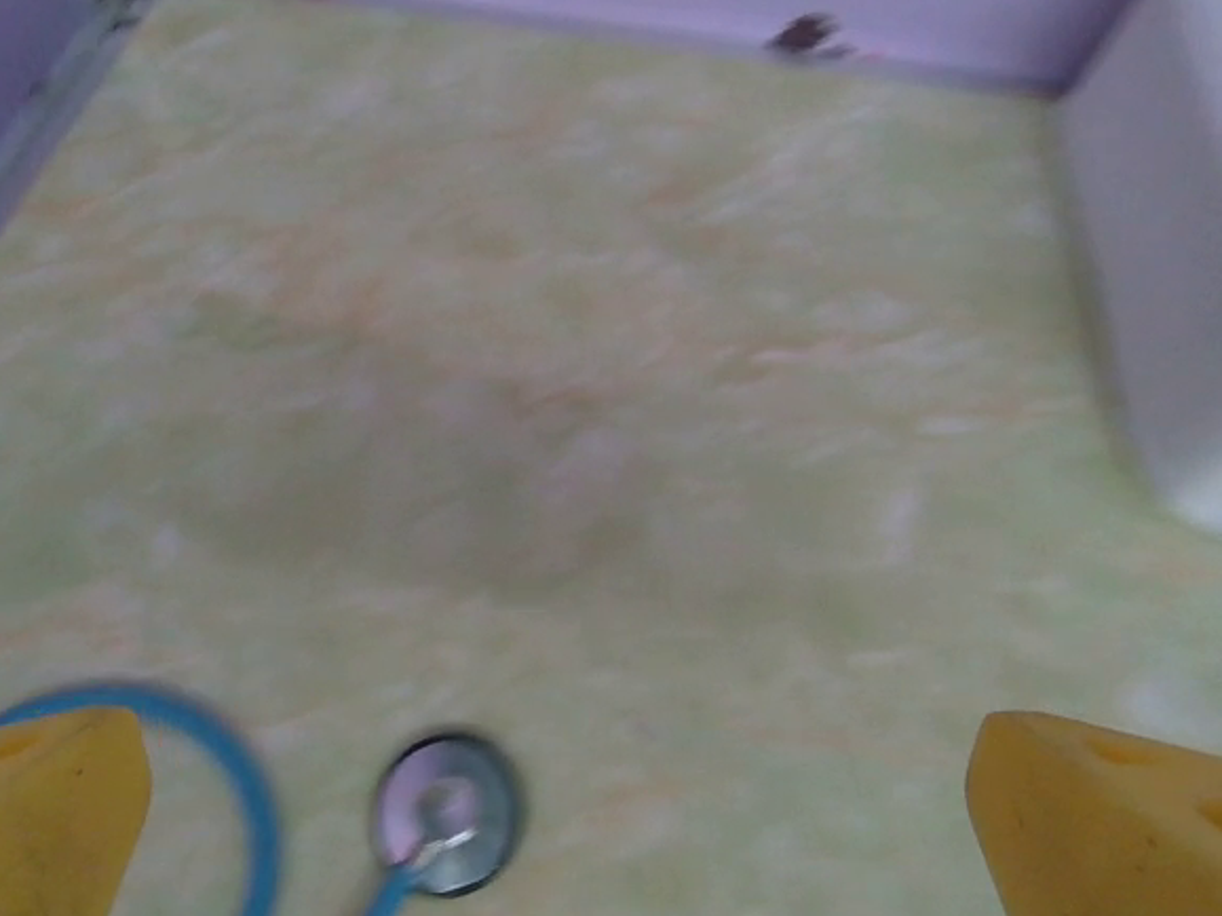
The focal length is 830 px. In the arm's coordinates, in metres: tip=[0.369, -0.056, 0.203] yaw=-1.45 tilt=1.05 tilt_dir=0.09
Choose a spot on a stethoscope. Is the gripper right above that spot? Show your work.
Stethoscope: pixel (444, 813)
Spot straight below the gripper: (526, 849)
Error right in the image ≈ -0.025 m
Error up in the image ≈ 0.009 m
Image right, in the arm's axes = (cos(yaw), sin(yaw)) = (cos(-1.45), sin(-1.45)) = (0.121, -0.993)
Image up, in the arm's axes = (-sin(yaw), cos(yaw)) = (0.993, 0.121)
Move = error right * image right + error up * image up = -0.025 * (0.121, -0.993) + 0.009 * (0.993, 0.121) = (0.006, 0.026) m
Target = tip + move = (0.369, -0.056) + (0.006, 0.026) = (0.375, -0.030) m
Length of the move = sqrt(0.006^2 + 0.026^2) = 0.027 m
Lined up (within 0.02 m)? 0.027 >= 0.02, so no
